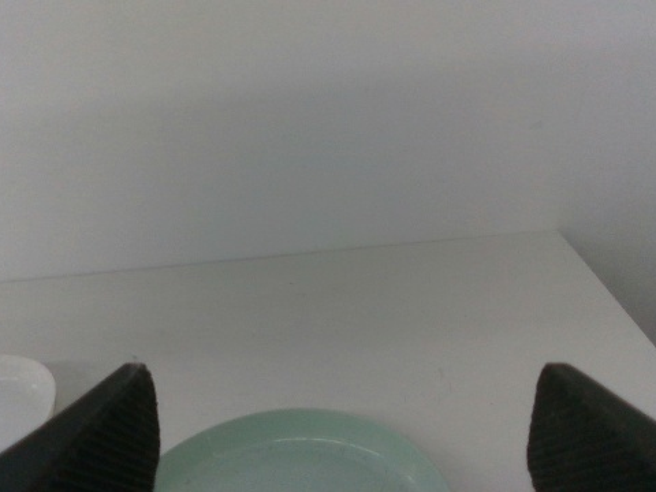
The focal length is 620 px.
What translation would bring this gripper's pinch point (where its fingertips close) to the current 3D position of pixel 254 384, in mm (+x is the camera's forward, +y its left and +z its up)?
(336, 57, -70)

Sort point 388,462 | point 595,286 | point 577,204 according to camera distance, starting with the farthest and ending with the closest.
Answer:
point 577,204 > point 595,286 > point 388,462

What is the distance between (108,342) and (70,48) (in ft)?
0.914

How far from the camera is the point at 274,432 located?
0.390 metres

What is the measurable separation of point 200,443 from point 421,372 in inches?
6.56

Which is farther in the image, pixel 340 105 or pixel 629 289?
pixel 629 289

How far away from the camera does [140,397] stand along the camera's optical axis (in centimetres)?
10.6

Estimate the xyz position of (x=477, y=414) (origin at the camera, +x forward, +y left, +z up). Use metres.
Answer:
(0.404, -0.096, -0.109)

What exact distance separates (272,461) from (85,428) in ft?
1.003

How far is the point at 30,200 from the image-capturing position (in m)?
0.636

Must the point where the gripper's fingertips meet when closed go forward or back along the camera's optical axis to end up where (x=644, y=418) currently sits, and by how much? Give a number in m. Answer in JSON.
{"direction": "back", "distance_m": 0.023}

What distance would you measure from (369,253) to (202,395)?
0.878 feet

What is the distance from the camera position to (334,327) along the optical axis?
0.522 m

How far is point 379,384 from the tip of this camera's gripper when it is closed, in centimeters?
33.1

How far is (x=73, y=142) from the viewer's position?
2.009 ft

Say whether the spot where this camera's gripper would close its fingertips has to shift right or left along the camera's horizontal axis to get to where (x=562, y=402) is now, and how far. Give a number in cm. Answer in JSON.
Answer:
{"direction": "right", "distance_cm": 3.7}

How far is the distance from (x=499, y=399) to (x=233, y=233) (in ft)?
1.122

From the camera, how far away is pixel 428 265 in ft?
2.015

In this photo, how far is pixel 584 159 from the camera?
24.76 inches

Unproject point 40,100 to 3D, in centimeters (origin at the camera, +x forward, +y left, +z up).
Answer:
(59.5, 28.1, 14.2)

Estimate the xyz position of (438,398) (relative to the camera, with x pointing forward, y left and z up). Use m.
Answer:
(0.423, -0.074, -0.103)

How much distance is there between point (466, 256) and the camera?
2.053 ft

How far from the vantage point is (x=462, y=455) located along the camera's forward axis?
370mm

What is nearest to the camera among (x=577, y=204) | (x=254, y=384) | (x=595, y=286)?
(x=254, y=384)

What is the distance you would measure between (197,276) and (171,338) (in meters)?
0.121

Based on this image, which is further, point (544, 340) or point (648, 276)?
point (648, 276)
